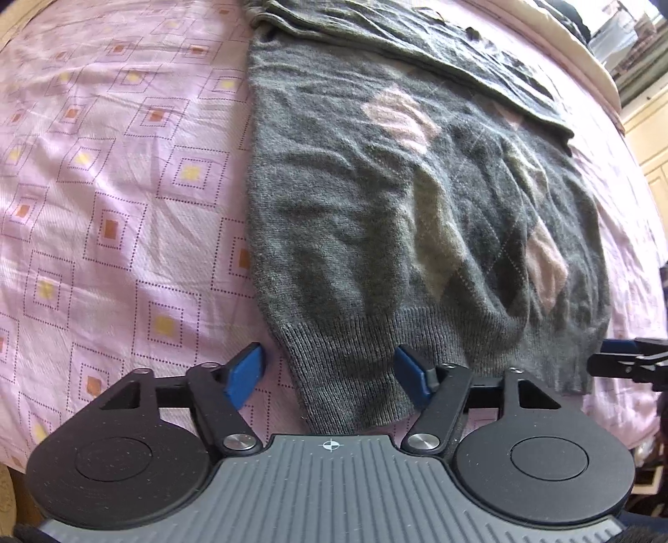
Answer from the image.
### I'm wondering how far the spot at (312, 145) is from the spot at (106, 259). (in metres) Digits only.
0.134

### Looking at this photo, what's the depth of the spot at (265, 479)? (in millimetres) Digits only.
51

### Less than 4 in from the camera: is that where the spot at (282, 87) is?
No.

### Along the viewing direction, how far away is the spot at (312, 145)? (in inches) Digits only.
6.9

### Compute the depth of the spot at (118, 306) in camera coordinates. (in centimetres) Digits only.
12.9

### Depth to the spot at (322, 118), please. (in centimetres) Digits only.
18.4

